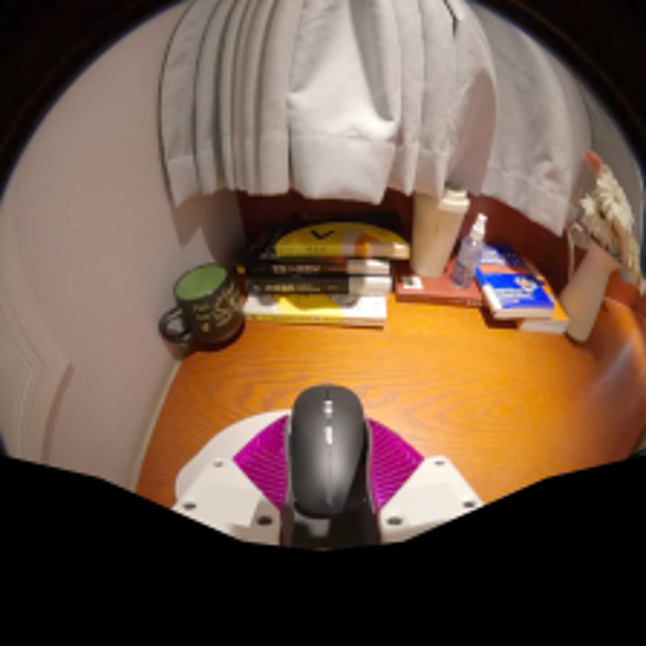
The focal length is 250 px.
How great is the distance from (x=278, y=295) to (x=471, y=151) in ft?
1.290

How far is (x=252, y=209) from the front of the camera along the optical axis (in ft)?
1.576

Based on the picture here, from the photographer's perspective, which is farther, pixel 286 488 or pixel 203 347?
pixel 203 347

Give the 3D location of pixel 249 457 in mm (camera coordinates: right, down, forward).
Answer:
(-34, 62, 101)

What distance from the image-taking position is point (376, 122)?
0.600 ft

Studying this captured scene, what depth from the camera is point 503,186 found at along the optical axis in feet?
1.082

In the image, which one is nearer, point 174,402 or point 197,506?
point 197,506

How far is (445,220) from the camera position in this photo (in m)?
0.324

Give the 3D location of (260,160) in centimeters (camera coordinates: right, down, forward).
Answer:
(-6.5, -16.8, 21.7)

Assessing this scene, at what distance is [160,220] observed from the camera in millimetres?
256

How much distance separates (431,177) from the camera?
24.9cm

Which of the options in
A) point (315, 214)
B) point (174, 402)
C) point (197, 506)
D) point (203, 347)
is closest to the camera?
point (197, 506)

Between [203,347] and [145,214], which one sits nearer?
[145,214]

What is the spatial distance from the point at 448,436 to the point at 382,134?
0.330m

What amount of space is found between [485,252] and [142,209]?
0.595 metres

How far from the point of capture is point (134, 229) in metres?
0.212

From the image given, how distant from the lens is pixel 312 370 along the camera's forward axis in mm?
322

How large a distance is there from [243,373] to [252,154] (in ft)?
0.893

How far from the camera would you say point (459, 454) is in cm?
22.7

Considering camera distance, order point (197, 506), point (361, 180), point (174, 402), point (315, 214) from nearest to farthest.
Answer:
1. point (197, 506)
2. point (361, 180)
3. point (174, 402)
4. point (315, 214)

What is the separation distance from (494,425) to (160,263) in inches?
18.86

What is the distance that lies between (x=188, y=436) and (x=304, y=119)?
0.377 meters

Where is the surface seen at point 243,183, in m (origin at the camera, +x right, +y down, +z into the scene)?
(-0.097, -0.168, 0.261)
